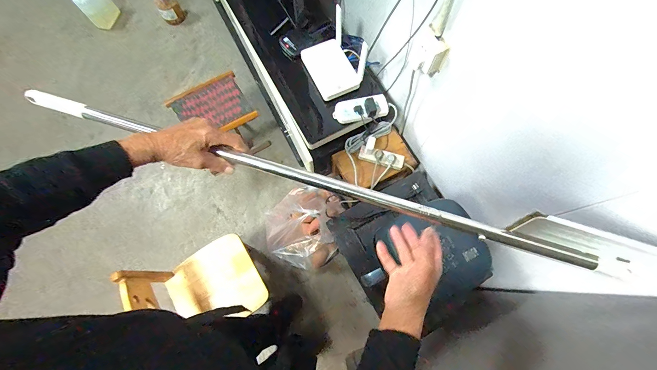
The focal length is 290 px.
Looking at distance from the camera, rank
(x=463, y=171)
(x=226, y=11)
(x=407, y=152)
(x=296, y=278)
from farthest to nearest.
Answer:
1. (x=226, y=11)
2. (x=296, y=278)
3. (x=407, y=152)
4. (x=463, y=171)

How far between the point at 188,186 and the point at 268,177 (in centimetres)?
38.0

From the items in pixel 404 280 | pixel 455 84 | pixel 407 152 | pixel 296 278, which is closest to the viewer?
pixel 404 280

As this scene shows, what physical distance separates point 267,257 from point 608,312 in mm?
1096

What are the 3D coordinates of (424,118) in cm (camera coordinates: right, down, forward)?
(35.3, -24.3, 106.9)

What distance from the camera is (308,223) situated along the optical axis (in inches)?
51.53

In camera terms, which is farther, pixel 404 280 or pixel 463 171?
pixel 463 171

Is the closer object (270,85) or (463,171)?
(463,171)

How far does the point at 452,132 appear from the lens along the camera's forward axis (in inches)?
39.76

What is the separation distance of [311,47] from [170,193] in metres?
0.963

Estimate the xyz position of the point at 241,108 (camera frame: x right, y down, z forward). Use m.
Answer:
(-0.386, -0.339, 1.291)

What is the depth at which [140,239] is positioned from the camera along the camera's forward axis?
4.458 feet

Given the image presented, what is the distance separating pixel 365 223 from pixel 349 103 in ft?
1.428

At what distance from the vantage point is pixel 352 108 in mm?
1028

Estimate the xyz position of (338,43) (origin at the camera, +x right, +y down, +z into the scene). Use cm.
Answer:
(3.7, -53.2, 109.4)

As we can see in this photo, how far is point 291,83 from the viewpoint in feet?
4.167

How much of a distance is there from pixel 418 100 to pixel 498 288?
714mm

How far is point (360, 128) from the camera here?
3.728 feet

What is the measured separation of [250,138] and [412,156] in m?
0.829

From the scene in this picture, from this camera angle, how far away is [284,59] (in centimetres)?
122.7

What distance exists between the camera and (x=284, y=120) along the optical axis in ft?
4.628

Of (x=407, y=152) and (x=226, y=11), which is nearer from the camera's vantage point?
(x=407, y=152)

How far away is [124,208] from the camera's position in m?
1.302
